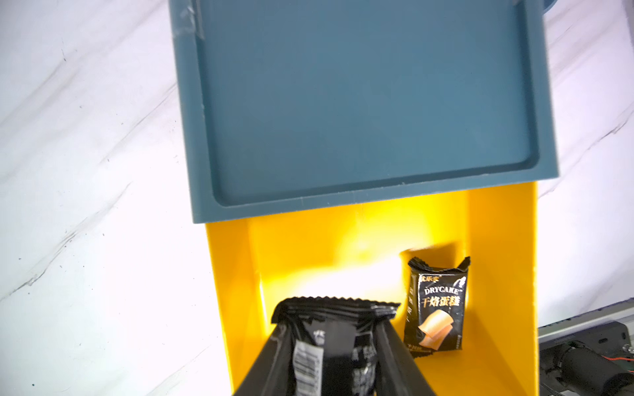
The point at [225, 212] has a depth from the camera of 10.2 cm.
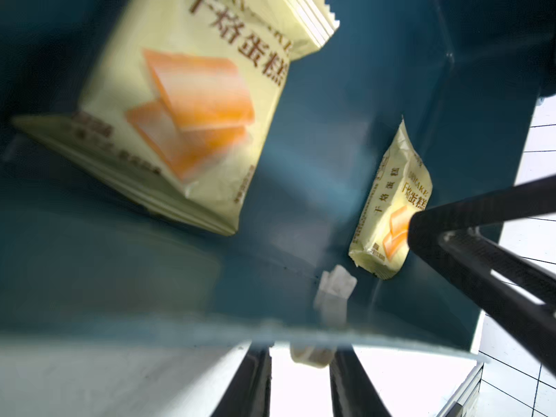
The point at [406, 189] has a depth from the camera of 11.7 cm.
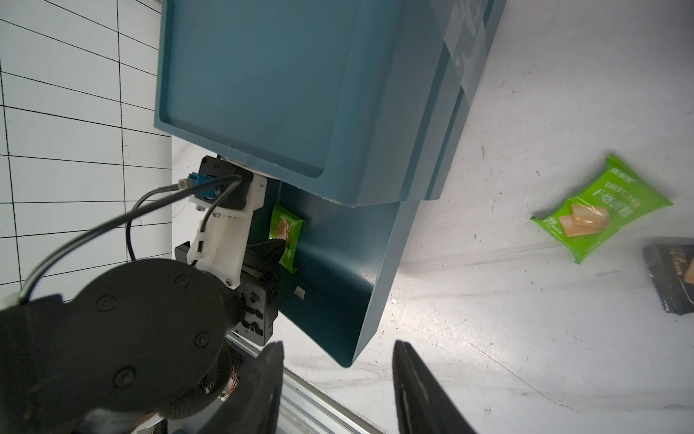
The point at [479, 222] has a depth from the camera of 26.7 cm.
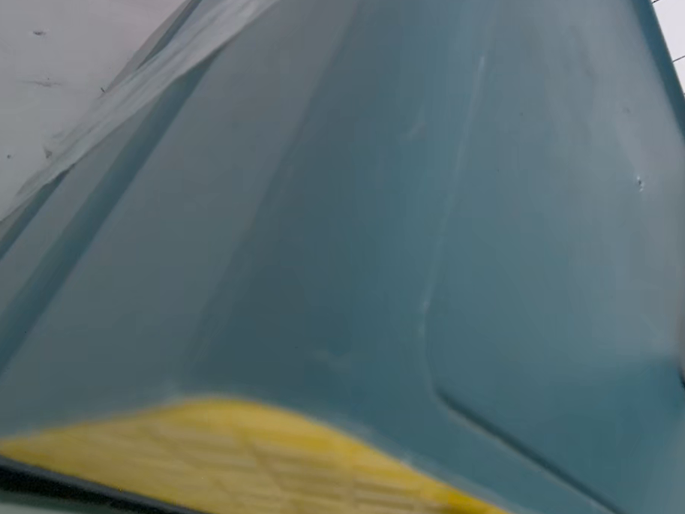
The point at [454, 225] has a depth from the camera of 6.5 cm.
